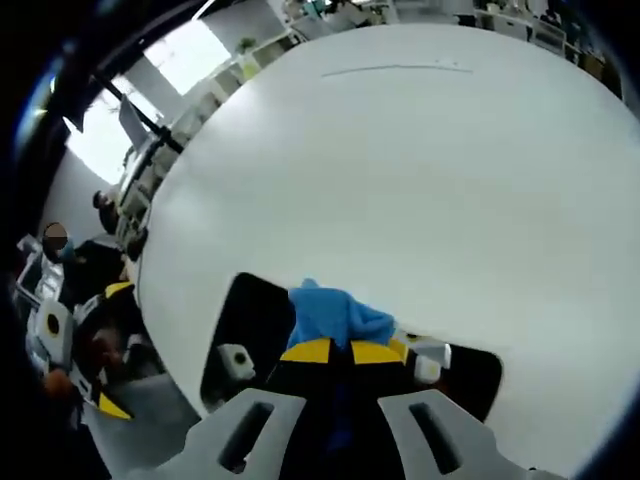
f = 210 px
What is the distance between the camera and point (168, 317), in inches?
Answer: Approximately 9 inches
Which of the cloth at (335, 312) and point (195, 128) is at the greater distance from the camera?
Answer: Point (195, 128)
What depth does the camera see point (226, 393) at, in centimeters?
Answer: Approximately 14 centimeters
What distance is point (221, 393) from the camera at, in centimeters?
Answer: Approximately 14 centimeters
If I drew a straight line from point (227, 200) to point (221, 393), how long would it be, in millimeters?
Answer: Approximately 229 millimeters
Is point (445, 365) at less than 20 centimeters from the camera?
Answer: Yes
